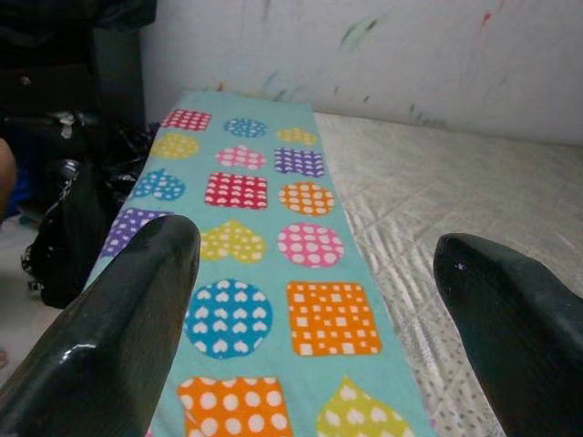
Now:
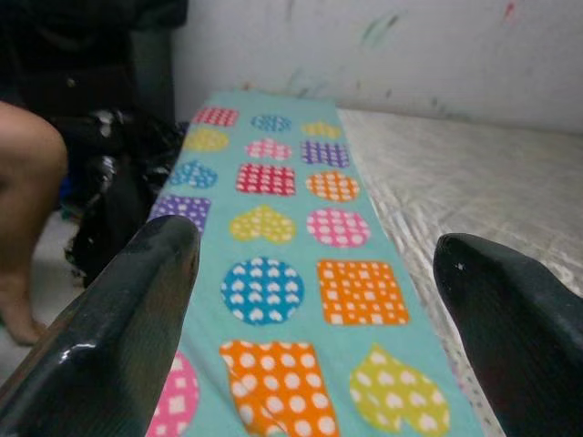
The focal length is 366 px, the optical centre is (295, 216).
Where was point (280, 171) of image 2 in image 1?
[252, 181]
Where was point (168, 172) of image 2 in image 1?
[134, 180]
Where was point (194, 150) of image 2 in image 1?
[161, 157]
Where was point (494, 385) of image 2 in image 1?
on the gripper
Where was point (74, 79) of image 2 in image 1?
[29, 77]
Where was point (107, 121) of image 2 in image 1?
[68, 122]
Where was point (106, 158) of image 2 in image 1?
[68, 162]
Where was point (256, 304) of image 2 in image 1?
[220, 334]
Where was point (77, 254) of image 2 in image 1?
[35, 264]
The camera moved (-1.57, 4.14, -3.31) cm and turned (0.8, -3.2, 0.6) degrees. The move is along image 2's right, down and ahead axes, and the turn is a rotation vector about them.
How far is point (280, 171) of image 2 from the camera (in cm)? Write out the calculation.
Same point in image 1: (252, 181)
Lens distortion: small
With the camera's turn undone = (252, 181) rotated by (-0.8, 3.2, -0.6) degrees = (272, 187)
Shift in y = 187 − 171 = 16 px
Pixels from centre = 187 − 216 = -29 px
Depth = (focal length × move down − pixels from centre × move ahead) ÷ shift = (366 × 4.14 − (-29) × (-3.31)) ÷ 16 = (1515.24 − 95.99) ÷ 16 = 1419.25 ÷ 16 = 88.7 cm
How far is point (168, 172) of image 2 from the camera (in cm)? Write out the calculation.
Same point in image 1: (134, 180)
Lens distortion: small
With the camera's turn undone = (134, 180) rotated by (-0.8, 3.2, -0.6) degrees = (158, 187)
Shift in y = 187 − 172 = 15 px
Pixels from centre = 187 − 216 = -29 px
Depth = (focal length × move down − pixels from centre × move ahead) ÷ shift = (366 × 4.14 − (-29) × (-3.31)) ÷ 15 = (1515.24 − 95.99) ÷ 15 = 1419.25 ÷ 15 = 94.6 cm
